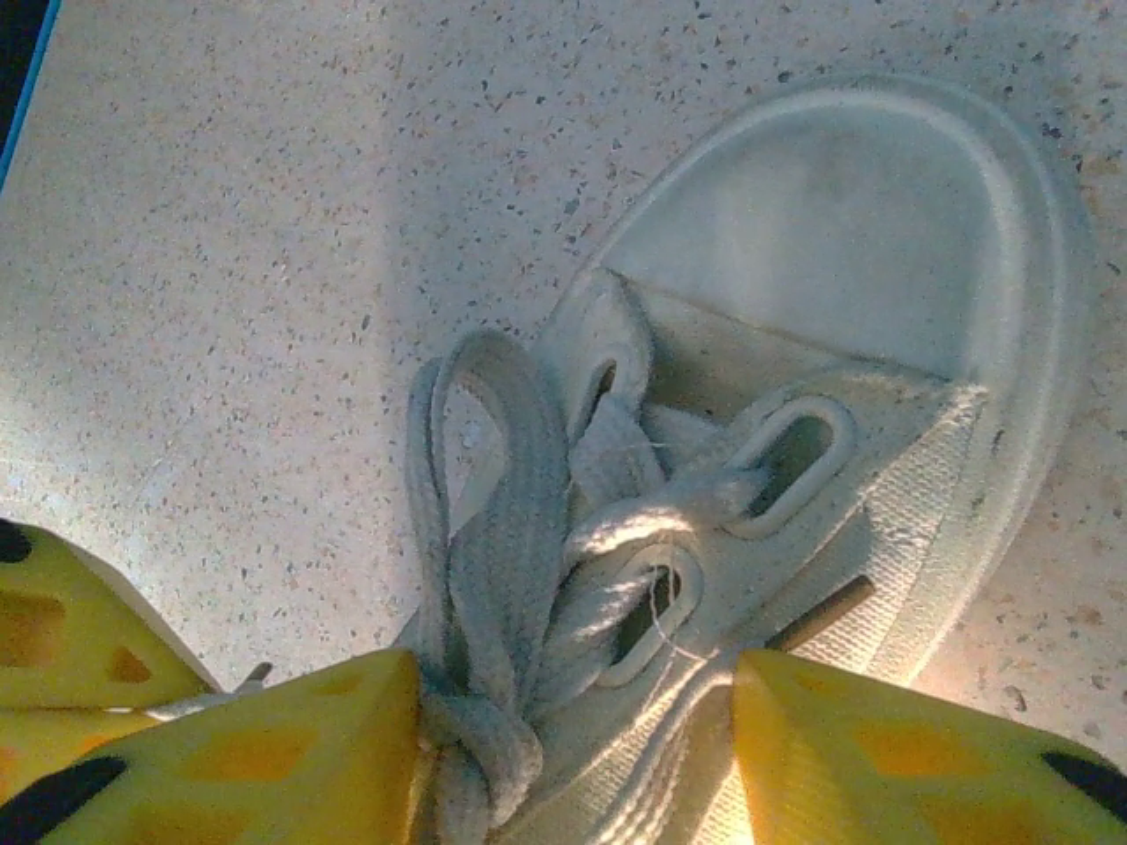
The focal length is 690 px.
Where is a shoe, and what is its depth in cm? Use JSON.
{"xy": [780, 421], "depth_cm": 10.1}
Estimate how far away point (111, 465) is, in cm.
32.3
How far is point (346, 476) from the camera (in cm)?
23.2
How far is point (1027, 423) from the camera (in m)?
0.10
